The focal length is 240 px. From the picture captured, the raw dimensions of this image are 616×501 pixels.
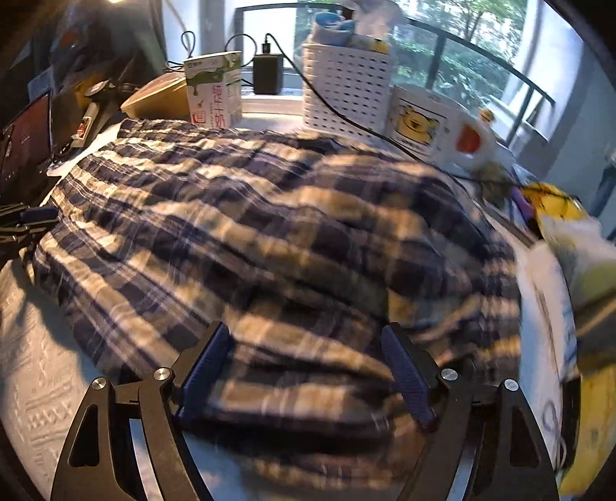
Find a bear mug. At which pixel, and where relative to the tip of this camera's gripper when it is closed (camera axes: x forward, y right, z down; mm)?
(424, 120), offset (65, 124, -188)

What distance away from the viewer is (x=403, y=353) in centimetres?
8.4

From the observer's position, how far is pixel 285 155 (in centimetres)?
16.6

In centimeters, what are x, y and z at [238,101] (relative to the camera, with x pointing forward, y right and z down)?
(24.9, -8.9, -21.4)

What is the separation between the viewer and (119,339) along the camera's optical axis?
0.089m

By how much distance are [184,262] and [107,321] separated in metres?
0.059

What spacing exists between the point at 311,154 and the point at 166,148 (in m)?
0.160

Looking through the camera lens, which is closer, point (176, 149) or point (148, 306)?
point (148, 306)

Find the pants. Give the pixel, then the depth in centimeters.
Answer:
(270, 231), 13.1 centimeters

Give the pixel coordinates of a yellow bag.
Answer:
(558, 216)

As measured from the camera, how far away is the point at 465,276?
0.110 meters

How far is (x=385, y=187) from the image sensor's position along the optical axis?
0.126 meters

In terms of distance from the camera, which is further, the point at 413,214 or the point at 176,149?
the point at 176,149

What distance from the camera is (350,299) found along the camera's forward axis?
11.4 centimetres

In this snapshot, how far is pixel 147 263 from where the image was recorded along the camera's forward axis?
12.3 cm

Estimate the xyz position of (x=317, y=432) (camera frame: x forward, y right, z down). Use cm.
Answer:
(8.1, 0.5, 7.1)

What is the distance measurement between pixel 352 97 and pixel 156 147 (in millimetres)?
219

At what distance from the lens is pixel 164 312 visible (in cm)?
10.8

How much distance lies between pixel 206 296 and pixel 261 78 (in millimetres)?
325

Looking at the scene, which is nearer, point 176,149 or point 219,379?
point 219,379
